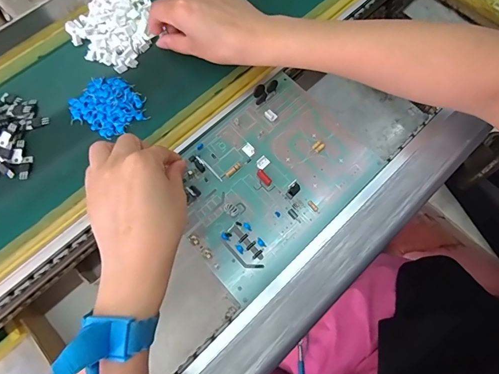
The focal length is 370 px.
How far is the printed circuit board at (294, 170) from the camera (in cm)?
35.1
